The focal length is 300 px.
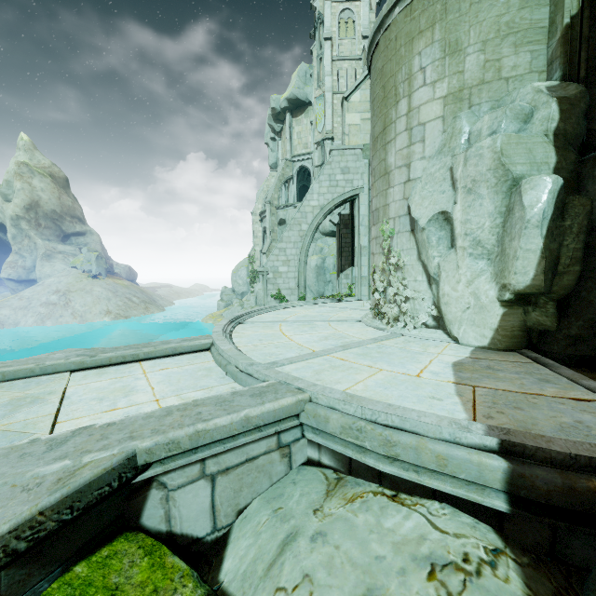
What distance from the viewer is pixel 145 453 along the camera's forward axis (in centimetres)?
247

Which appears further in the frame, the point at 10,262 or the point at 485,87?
the point at 10,262

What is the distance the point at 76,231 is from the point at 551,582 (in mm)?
74193

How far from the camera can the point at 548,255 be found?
4609mm

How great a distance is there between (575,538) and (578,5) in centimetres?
770

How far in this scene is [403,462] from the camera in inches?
108

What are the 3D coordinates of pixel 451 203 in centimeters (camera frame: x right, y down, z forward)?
(300, -185, 584)

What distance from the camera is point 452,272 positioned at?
5.92 meters

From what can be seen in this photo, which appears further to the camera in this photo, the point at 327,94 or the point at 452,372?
the point at 327,94

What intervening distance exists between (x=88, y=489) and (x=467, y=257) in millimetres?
6189

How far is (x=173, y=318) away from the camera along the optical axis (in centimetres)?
5416

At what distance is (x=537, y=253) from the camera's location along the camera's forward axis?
15.2 feet

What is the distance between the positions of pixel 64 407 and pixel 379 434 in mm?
3788

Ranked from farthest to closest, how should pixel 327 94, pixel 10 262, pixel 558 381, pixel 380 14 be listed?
pixel 10 262 → pixel 327 94 → pixel 380 14 → pixel 558 381

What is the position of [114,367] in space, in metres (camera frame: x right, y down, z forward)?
(-3.27, 1.23, 5.30)

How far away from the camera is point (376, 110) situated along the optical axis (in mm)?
8031

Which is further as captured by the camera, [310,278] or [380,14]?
[310,278]

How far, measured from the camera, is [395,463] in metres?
2.79

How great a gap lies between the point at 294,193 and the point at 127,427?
41117 millimetres

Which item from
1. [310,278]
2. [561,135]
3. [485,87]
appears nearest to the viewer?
[561,135]

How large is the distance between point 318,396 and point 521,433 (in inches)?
72.1

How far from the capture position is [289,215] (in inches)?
1441

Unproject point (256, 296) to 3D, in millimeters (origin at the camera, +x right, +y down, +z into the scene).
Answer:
(-4919, -166, 35375)
